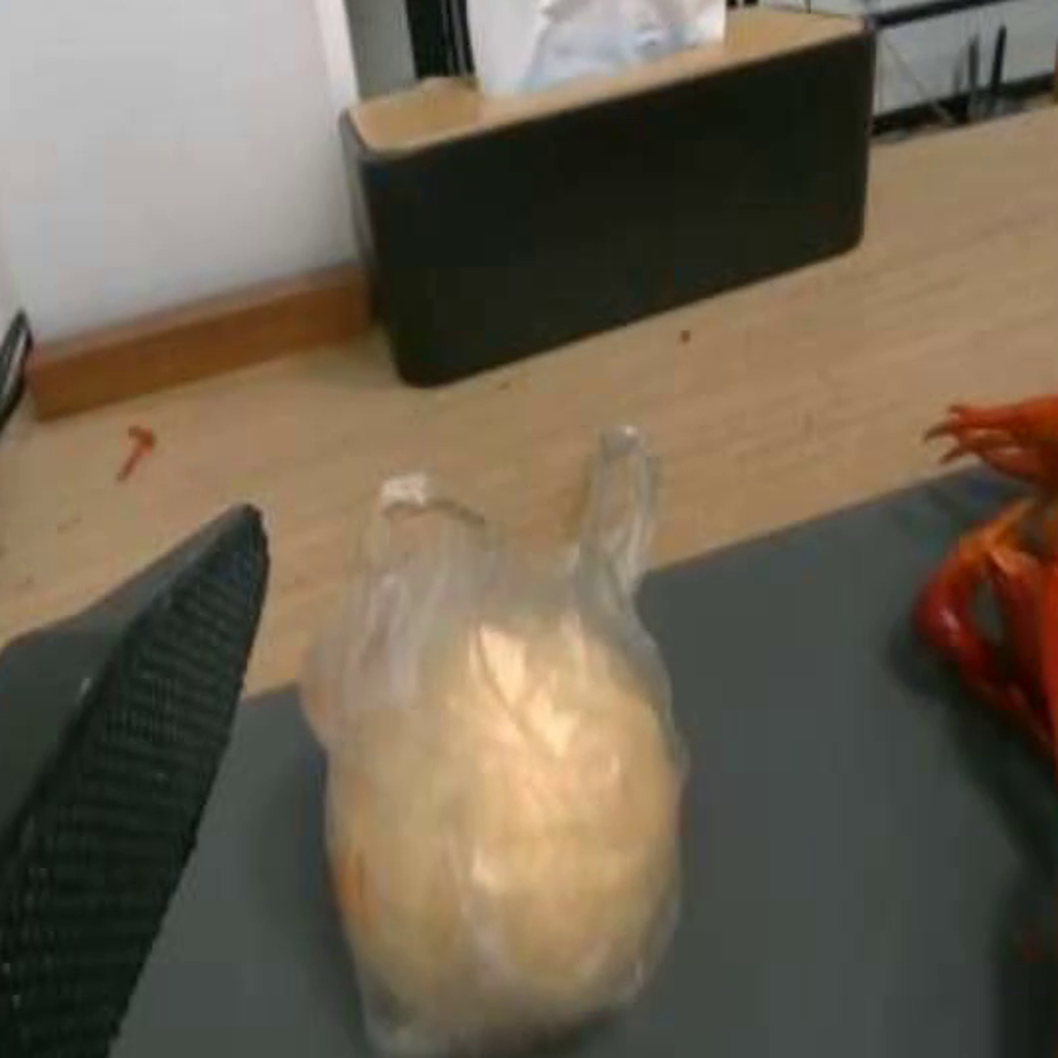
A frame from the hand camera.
Q: How long is the black tissue box in actual size? I need it in centimetres. Roughly is fine.
A: 22
